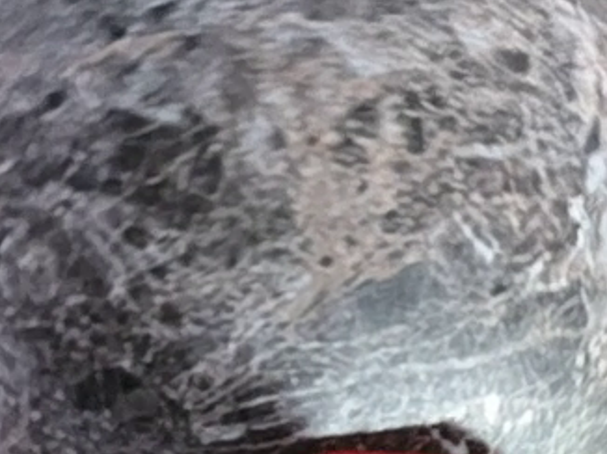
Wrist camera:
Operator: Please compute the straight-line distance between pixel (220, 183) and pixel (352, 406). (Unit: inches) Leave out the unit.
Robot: 1.7
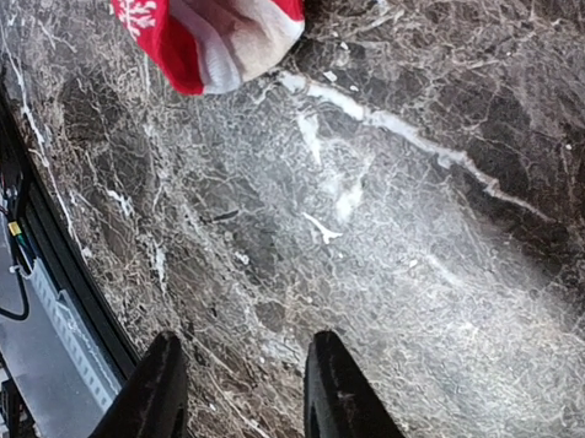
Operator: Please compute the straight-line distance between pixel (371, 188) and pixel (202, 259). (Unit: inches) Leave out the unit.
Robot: 3.9
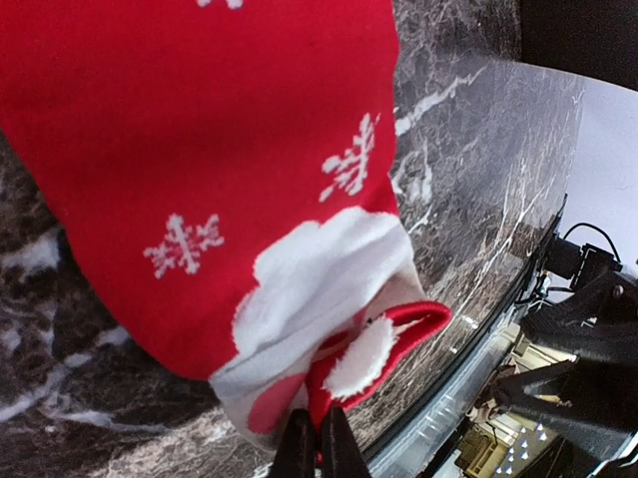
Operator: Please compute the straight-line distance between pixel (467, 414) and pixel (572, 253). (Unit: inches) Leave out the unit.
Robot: 17.0
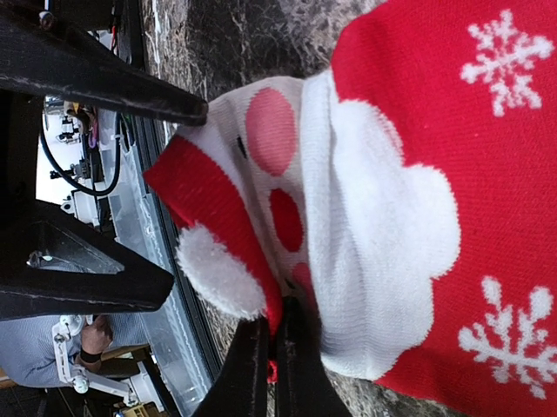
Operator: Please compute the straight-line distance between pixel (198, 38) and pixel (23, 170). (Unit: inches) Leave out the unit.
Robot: 3.7
